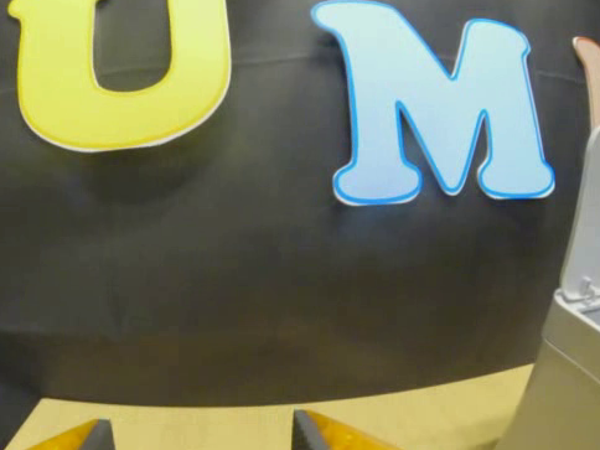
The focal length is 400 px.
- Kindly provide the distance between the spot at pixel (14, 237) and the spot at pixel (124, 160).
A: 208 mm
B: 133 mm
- A
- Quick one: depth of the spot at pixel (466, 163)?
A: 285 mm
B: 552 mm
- B
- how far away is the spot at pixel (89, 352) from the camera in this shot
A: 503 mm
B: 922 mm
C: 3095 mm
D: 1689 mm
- A
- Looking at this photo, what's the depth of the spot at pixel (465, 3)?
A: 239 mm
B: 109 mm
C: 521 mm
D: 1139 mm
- C
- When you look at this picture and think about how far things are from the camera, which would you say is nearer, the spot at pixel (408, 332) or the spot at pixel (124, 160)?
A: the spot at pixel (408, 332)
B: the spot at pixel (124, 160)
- B
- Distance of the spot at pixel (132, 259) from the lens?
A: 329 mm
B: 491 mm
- B
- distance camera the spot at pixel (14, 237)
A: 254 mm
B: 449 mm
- B
